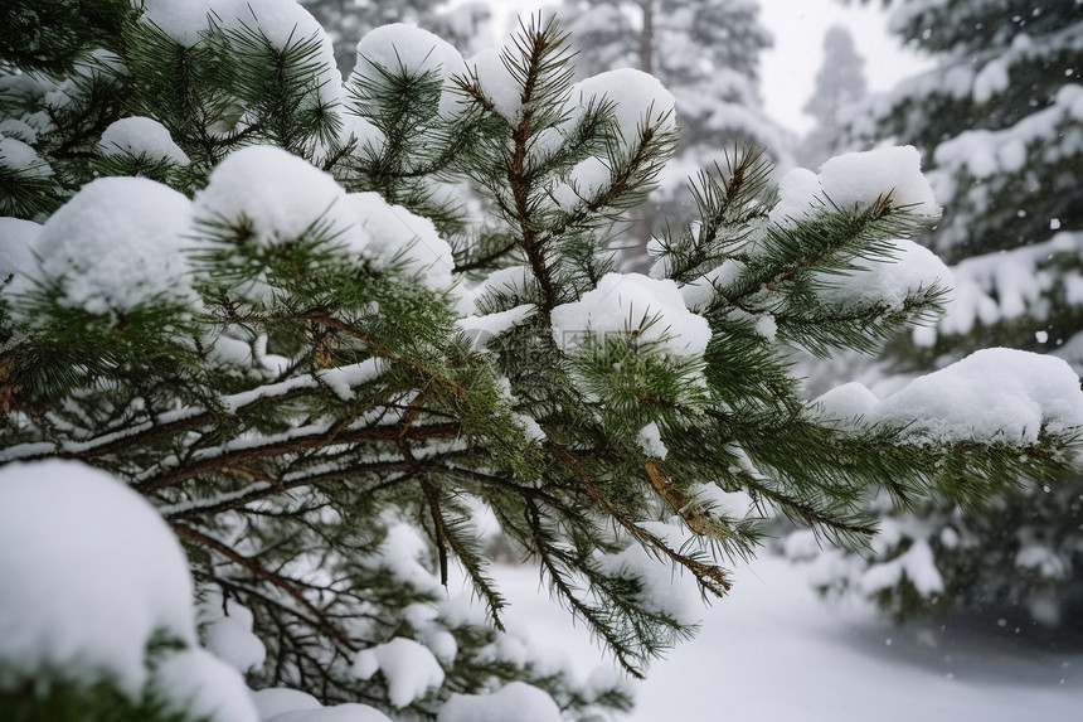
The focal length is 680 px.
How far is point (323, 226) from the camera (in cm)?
45.1
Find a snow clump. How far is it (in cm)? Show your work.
Position in the image: (856, 185)
Endpoints: (778, 197), (924, 177)
Apparent size = sqrt((924 - 778)^2 + (197 - 177)^2) = 147 px
Actual size ≈ 13.0 cm
Distance from the camera = focal length * actual size / apparent size = 680 * 13.0 / 147 = 60.1 cm
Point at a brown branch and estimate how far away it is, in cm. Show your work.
Position in the image: (297, 447)
Endpoints: (136, 485), (459, 425)
Apparent size = sqrt((459 - 136)^2 + (485 - 425)^2) = 329 px
Actual size ≈ 40.3 cm
Distance from the camera = focal length * actual size / apparent size = 680 * 40.3 / 329 = 83.3 cm
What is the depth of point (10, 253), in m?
0.64
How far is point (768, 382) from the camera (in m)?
0.67
